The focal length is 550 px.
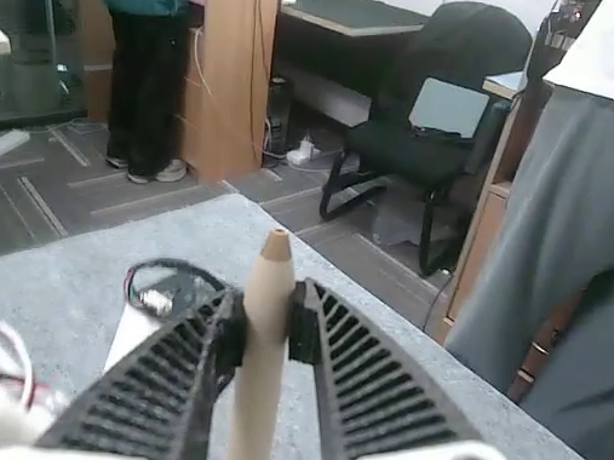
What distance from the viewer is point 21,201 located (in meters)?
1.818

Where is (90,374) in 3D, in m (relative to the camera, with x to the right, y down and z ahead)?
(-0.194, 0.129, 0.497)

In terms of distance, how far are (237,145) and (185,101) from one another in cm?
27.7

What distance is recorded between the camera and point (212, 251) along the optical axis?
66.5 cm

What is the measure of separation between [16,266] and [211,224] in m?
0.228

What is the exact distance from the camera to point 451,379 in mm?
558

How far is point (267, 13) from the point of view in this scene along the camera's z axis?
6.328 ft

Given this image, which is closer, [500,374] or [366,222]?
[500,374]

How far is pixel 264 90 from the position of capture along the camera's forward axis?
209.8cm

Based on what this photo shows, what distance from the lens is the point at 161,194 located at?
1.991 meters

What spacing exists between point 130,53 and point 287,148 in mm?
833

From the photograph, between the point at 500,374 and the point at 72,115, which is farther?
the point at 72,115

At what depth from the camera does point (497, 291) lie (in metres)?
0.796

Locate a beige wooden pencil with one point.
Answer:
(258, 385)

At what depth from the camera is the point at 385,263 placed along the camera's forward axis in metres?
1.842

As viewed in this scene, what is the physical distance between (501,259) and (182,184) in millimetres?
1501

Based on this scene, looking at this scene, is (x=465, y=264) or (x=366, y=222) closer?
(x=465, y=264)

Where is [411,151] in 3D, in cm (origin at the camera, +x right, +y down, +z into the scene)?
(32.2, -24.1, 169.4)
